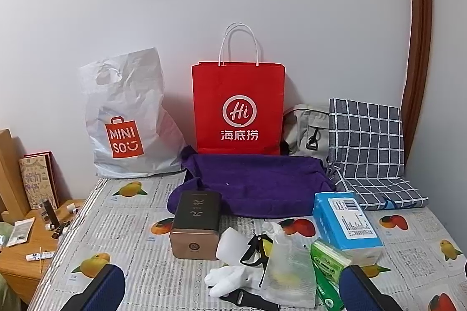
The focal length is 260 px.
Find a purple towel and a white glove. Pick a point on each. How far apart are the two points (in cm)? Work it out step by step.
Purple towel: at (256, 185), depth: about 62.3 cm
White glove: at (226, 279), depth: about 35.4 cm
Difference across the image: about 15.9 cm
Depth difference = 62.3 - 35.4 = 26.9 cm
Straight-line distance = sqrt(difference across the image^2 + depth difference^2) = sqrt(15.9^2 + 26.9^2) = 31.2 cm
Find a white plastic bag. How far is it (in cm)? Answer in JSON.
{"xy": [136, 138], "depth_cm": 55.6}
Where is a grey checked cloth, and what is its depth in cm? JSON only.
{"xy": [365, 161], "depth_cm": 63.8}
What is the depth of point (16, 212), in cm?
73.3
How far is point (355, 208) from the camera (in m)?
0.463
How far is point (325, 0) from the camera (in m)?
0.556
